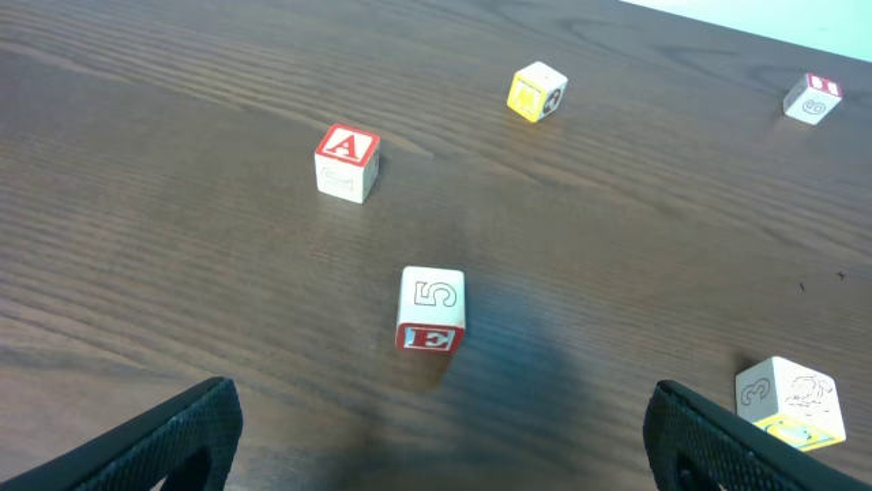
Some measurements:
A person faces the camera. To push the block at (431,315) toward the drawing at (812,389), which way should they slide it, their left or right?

left

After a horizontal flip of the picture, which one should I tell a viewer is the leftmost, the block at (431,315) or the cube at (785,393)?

the cube

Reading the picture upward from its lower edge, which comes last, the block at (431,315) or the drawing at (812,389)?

the block

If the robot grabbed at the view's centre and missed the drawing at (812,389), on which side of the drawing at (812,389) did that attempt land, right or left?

left

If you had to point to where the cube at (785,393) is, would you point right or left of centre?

right

